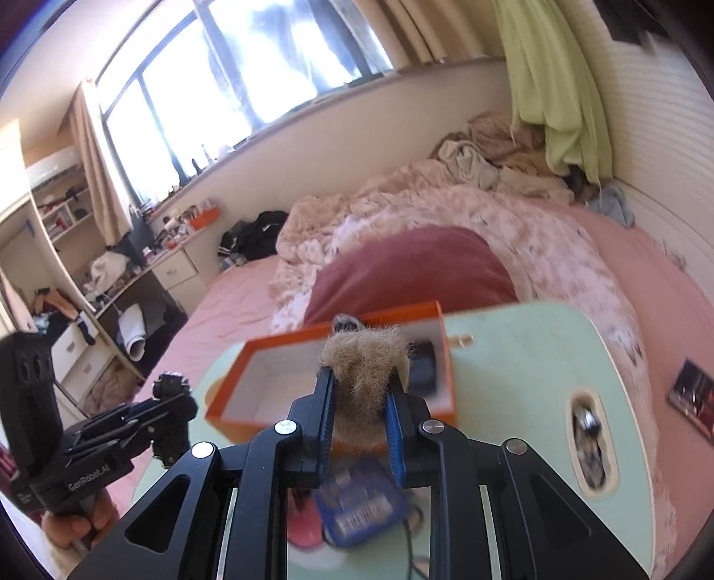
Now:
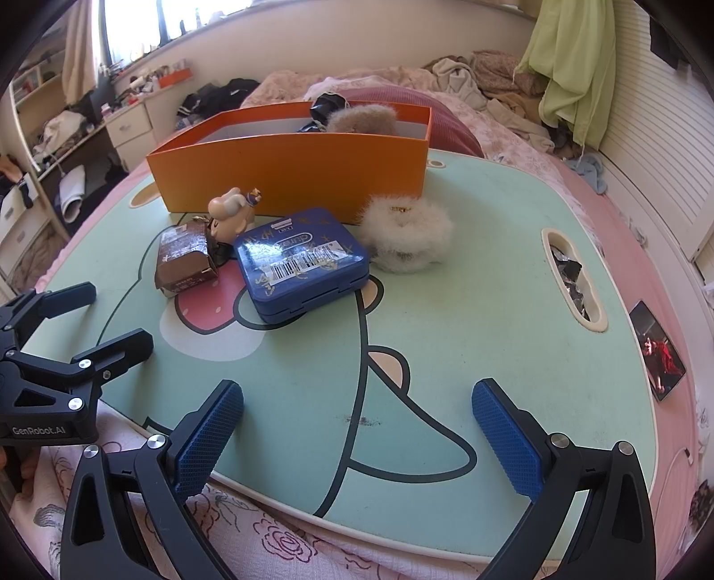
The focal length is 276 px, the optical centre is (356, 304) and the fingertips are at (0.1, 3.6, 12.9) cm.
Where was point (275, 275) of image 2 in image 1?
[347, 529]
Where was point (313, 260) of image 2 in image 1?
[370, 517]
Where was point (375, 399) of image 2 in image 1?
out of view
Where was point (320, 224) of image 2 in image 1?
[370, 476]
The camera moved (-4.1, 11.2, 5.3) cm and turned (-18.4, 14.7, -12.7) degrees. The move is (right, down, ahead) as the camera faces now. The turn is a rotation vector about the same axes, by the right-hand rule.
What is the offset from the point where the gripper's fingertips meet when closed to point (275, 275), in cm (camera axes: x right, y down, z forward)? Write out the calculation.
Same point in image 1: (347, 529)
Lens distortion: too large to triangulate
Depth by eye: about 13.0 cm
Right of the camera = (x - centre x) * depth / focal length = (275 - 356) * 13.0 / 276 = -3.8 cm
Down from the camera = (y - centre y) * depth / focal length = (275 - 304) * 13.0 / 276 = -1.4 cm
Offset = (right, down, depth) - fingertips = (-3.8, -1.4, 13.0) - (0.1, 3.6, 12.9) = (-3.9, -5.0, 0.1) cm
Between the fingers? no
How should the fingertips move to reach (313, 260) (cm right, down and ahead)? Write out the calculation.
Same point in image 1: (370, 517)
Lens distortion: too large to triangulate
Depth by eye: about 13.6 cm
Right of the camera = (x - centre x) * depth / focal length = (313 - 356) * 13.6 / 276 = -2.1 cm
Down from the camera = (y - centre y) * depth / focal length = (260 - 304) * 13.6 / 276 = -2.2 cm
Offset = (right, down, depth) - fingertips = (-2.1, -2.2, 13.6) - (0.1, 3.6, 12.9) = (-2.2, -5.8, 0.7) cm
Between the fingers? no
